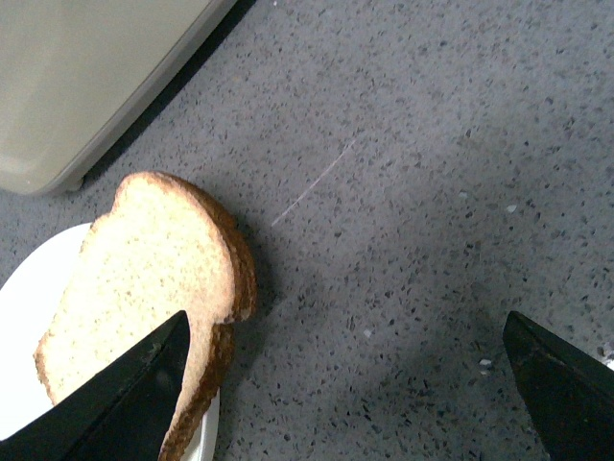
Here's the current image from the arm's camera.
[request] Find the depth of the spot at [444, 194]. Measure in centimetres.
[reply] about 14.8 centimetres
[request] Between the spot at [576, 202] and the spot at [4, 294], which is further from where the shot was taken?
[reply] the spot at [4, 294]
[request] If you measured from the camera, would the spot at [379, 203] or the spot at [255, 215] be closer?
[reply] the spot at [379, 203]
